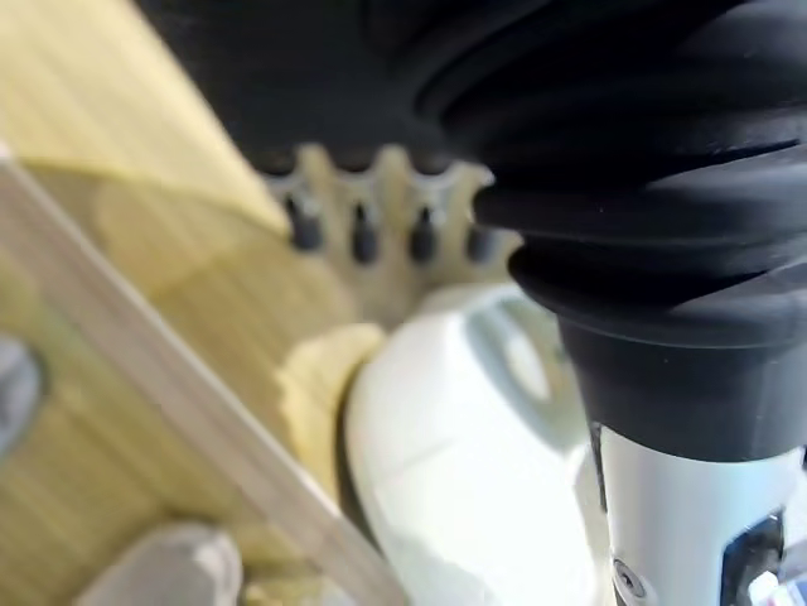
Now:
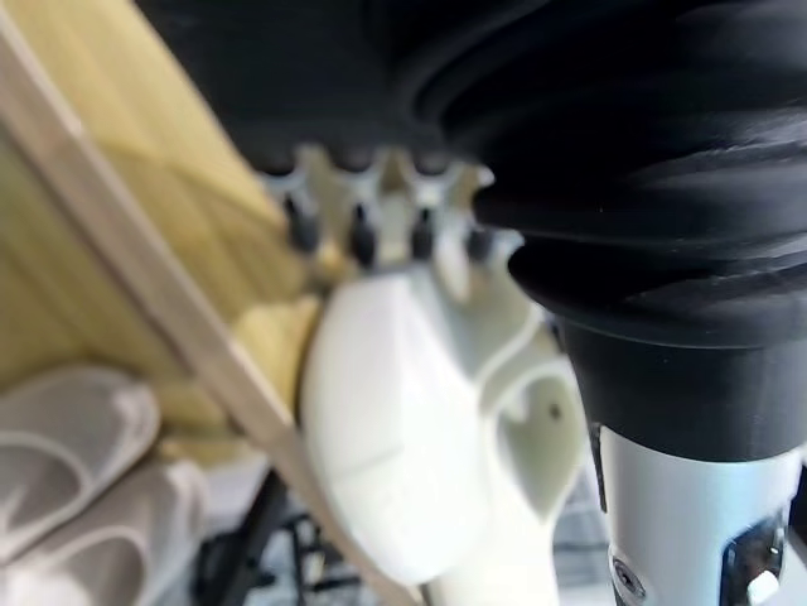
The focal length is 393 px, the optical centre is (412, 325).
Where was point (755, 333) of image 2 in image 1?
on the gripper
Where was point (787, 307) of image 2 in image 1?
on the gripper
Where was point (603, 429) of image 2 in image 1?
on the gripper
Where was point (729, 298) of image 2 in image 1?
on the gripper
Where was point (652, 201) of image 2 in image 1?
on the gripper
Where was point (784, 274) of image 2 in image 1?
on the gripper
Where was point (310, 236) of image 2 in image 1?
on the gripper
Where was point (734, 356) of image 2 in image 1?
on the gripper
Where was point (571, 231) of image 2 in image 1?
on the gripper
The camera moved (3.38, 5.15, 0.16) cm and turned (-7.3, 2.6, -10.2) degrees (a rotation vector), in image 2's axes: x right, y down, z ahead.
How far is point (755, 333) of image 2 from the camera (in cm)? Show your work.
In image 1: it moves with the camera, so can't triangulate
Depth by eye ≈ 6.3 cm
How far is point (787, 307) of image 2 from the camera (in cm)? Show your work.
In image 1: it moves with the camera, so can't triangulate
Depth by eye ≈ 6.1 cm
